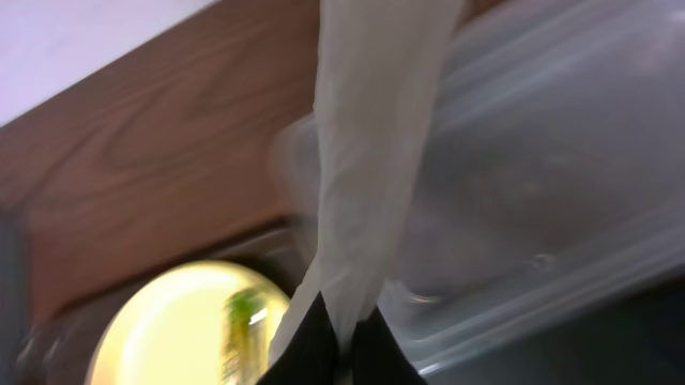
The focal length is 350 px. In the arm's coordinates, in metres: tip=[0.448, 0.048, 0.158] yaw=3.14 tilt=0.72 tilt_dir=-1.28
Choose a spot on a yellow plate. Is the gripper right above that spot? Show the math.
Yellow plate: at (163, 337)
Where the gripper would land: (395, 296)
Offset right in the picture ≈ -0.186 m
Offset up in the picture ≈ -0.034 m
Picture right, in the arm's axes = (cos(yaw), sin(yaw)) = (cos(3.14), sin(3.14)) = (-1.000, 0.002)
Picture up, in the arm's axes = (-sin(yaw), cos(yaw)) = (-0.002, -1.000)
Move = offset right * picture right + offset up * picture up = -0.186 * (-1.000, 0.002) + (-0.034) * (-0.002, -1.000) = (0.186, 0.034) m
Goal = tip + move = (0.448, 0.048) + (0.186, 0.034) = (0.634, 0.082) m
Length of the move = sqrt(0.186^2 + 0.034^2) = 0.189 m
Lined up (within 0.02 m)? 0.189 >= 0.02, so no
